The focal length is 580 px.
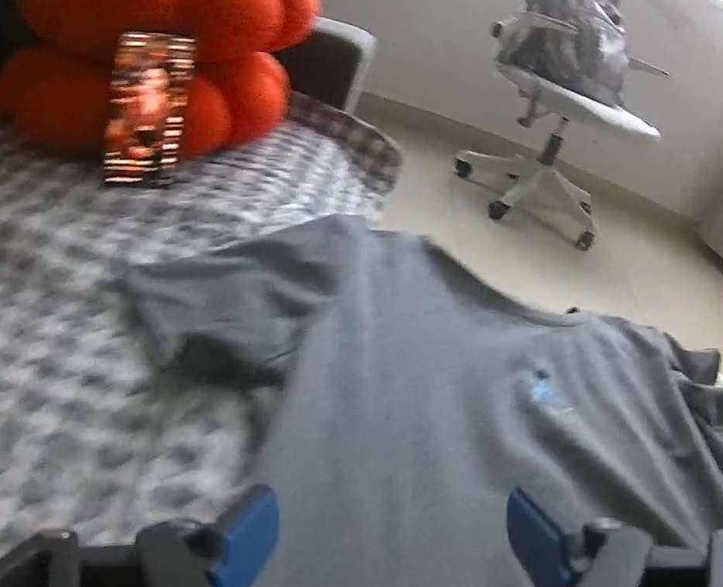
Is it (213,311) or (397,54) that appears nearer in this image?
(213,311)

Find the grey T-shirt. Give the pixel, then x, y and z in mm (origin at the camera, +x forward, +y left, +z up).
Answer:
(436, 419), at (363, -48, -80)

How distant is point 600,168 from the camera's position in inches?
96.95

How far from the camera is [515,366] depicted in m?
0.45

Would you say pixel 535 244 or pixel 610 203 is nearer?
pixel 535 244

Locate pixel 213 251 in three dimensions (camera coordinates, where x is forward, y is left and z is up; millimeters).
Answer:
(478, 124, 36)

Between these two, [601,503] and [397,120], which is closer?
[601,503]

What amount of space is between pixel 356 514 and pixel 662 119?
2.61 m

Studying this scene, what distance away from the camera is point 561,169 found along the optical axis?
2430 millimetres

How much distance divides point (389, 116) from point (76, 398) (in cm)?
221.5

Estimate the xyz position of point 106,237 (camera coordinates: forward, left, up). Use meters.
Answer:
(0.480, 0.226, 0.054)

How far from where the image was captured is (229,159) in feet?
2.22

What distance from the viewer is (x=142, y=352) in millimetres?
387

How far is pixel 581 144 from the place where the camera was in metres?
2.42

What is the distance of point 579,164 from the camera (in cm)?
246.3

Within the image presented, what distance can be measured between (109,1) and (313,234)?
1.145 feet

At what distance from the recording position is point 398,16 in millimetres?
2202

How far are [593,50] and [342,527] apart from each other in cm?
179.2
